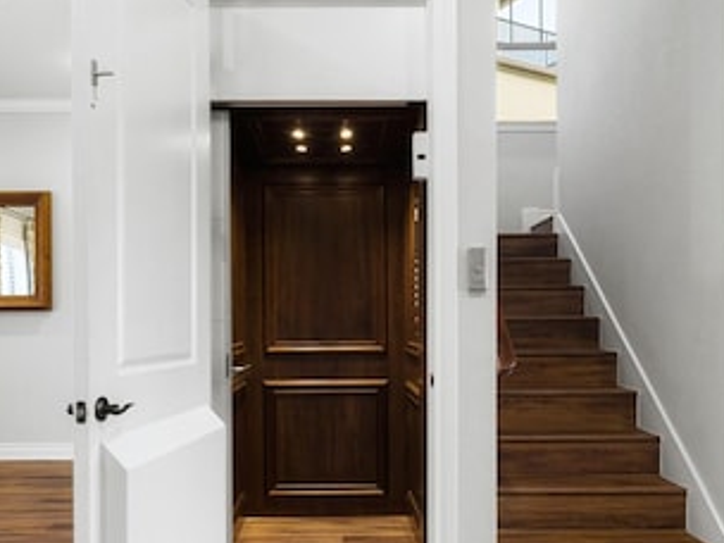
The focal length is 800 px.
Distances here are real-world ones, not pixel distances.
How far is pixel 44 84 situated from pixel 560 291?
3723mm

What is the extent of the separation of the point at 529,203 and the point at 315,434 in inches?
115

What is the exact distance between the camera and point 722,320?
316 centimetres

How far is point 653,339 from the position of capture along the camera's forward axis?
381 centimetres

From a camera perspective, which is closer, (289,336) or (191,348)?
(191,348)

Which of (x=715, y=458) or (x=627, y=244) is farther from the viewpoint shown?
(x=627, y=244)

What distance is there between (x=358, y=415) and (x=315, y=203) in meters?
1.22

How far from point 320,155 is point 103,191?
98.7 inches

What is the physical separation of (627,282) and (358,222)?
1.46 m

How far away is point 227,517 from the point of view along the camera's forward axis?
2.92 meters

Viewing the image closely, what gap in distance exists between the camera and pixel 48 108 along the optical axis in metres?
5.83

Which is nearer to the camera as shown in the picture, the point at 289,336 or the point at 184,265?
the point at 184,265

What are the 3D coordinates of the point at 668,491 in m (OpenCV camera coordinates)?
(1.27, 0.93, 3.42)

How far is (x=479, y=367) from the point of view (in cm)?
289

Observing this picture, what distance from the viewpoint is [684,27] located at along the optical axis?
3561 mm

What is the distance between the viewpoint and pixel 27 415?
18.7ft

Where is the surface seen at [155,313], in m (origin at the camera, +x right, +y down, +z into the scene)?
(-0.60, 0.12, 2.27)

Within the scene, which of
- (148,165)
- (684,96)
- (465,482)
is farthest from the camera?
(684,96)

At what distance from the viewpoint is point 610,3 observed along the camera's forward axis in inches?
176

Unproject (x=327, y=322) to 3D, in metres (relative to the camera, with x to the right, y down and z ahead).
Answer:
(-0.20, 0.30, 4.53)

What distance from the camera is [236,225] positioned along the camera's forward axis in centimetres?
398

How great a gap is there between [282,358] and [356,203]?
0.97m

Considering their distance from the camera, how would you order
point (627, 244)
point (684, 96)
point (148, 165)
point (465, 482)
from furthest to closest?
1. point (627, 244)
2. point (684, 96)
3. point (465, 482)
4. point (148, 165)
